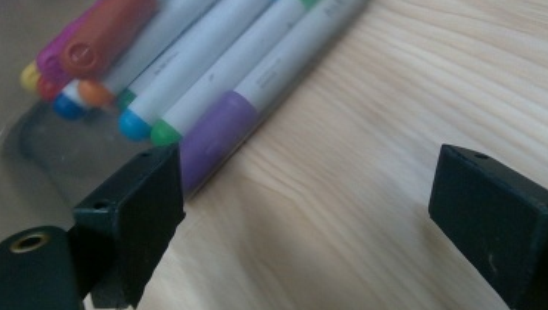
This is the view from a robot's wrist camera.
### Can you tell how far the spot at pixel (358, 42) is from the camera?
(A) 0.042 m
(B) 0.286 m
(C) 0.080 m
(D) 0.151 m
(D)

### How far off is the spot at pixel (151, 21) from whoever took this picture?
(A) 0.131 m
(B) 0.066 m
(A)

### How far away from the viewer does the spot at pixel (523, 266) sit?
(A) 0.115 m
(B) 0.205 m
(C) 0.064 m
(C)

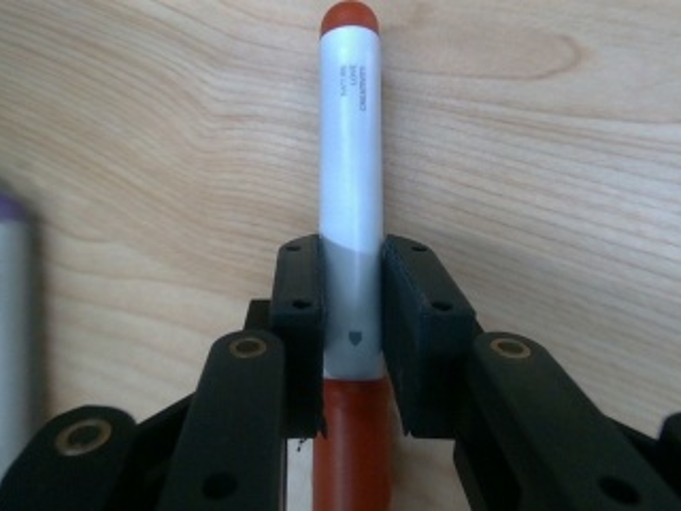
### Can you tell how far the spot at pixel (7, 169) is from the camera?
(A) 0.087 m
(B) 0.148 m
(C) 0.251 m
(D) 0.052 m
(B)

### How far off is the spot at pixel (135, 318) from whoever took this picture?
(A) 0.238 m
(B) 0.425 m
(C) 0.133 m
(C)

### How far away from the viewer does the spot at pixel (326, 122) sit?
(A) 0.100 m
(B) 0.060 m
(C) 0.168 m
(A)

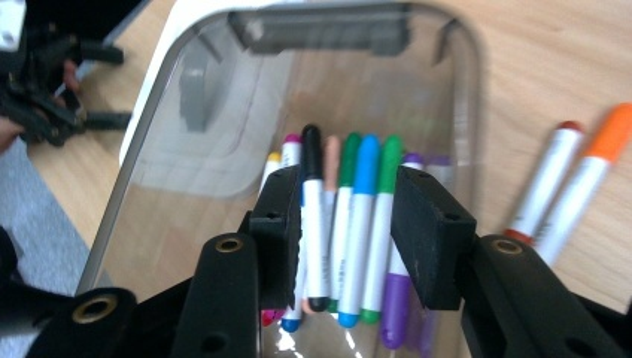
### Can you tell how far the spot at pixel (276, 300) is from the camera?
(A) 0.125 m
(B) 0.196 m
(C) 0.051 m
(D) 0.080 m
(D)

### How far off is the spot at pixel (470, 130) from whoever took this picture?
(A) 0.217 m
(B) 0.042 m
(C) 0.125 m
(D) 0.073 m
(C)

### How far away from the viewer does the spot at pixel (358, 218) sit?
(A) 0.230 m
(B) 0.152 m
(A)

